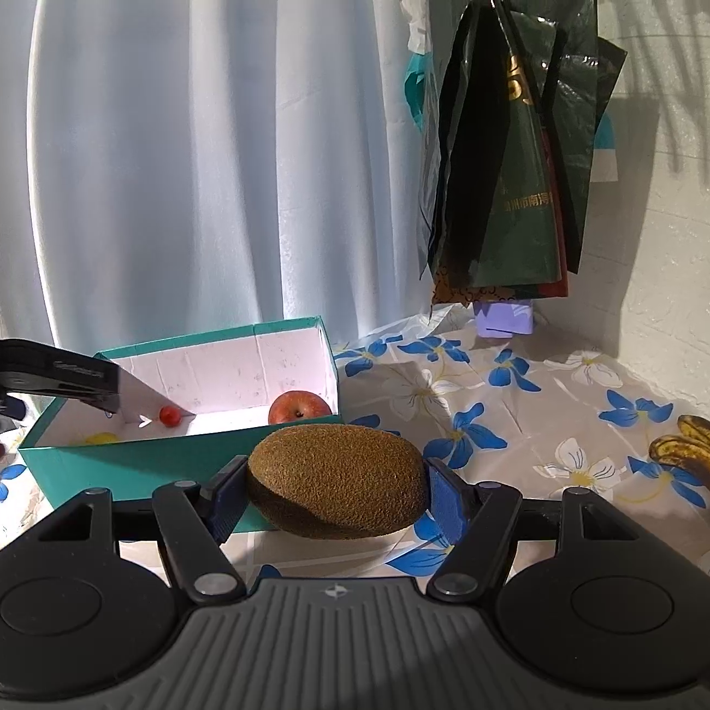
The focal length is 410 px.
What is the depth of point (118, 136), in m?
0.401
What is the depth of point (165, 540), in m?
0.068
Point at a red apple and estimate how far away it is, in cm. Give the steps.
Location: (292, 405)
Endpoints: (270, 409), (323, 400)
Apparent size = √((323 − 270)² + (409 − 400)²) = 54 px
Physical size ≈ 5.5 cm
Distance from the camera = focal length × physical size ÷ apparent size = 410 × 5.5 ÷ 54 = 41.8 cm
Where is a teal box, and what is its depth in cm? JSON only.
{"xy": [225, 378], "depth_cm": 48.2}
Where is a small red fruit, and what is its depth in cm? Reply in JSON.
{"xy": [171, 415], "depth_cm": 49.1}
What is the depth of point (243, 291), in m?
0.562
